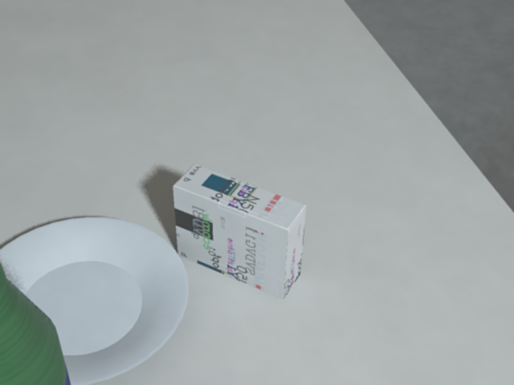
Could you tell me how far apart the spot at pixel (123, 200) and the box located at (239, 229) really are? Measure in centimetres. 14.0 cm
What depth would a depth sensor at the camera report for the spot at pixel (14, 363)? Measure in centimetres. 31.4 cm
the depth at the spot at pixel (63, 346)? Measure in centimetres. 50.2 cm
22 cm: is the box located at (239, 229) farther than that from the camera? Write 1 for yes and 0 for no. 1
